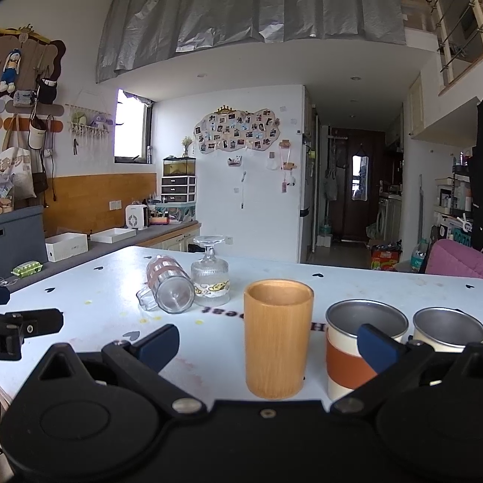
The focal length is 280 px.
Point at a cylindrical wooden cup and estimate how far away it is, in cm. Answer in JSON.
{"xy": [278, 337], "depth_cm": 24.7}
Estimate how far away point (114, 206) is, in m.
2.328
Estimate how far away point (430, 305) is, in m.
0.492
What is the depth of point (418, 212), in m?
2.249
